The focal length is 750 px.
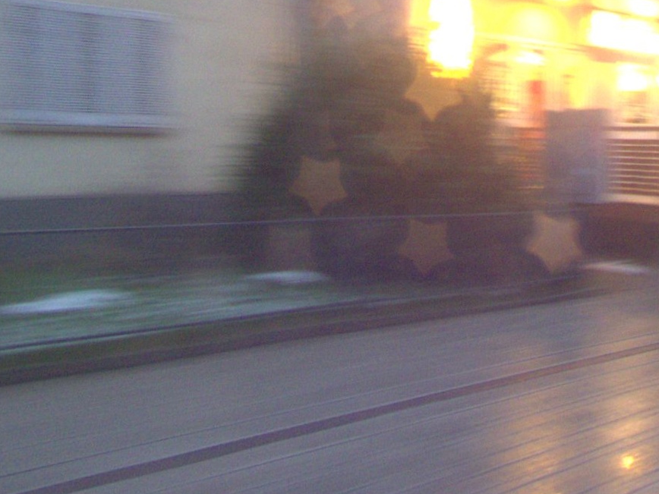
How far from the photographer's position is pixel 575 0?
11430 millimetres

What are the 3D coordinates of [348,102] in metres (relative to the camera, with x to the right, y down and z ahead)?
(0.20, -1.39, 7.60)

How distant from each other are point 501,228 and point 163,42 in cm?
436

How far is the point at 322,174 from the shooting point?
7263 millimetres

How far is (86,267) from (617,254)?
6593mm

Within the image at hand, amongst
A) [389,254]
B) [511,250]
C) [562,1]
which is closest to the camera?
[389,254]

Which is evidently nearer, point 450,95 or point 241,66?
point 450,95

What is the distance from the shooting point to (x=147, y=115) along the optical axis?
882 centimetres

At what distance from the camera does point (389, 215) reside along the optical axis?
6.70 m

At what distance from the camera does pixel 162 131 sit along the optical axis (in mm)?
8912

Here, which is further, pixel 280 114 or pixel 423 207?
pixel 280 114

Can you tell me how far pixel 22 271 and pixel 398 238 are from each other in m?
3.52

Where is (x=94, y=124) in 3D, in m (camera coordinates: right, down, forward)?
(-2.49, -1.29, 8.57)

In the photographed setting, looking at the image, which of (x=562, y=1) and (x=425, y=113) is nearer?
(x=425, y=113)

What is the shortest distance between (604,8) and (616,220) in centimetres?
355

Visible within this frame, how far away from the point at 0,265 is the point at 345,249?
3.30 m

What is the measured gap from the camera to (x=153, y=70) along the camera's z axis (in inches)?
347

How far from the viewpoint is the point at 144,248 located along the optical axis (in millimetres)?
7533

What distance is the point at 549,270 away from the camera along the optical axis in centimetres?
762

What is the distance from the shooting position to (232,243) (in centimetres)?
791

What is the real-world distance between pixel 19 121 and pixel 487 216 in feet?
16.0

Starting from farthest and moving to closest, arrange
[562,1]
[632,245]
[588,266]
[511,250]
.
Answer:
[562,1] → [632,245] → [588,266] → [511,250]

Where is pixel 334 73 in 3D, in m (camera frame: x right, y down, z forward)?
(0.05, -1.70, 7.67)
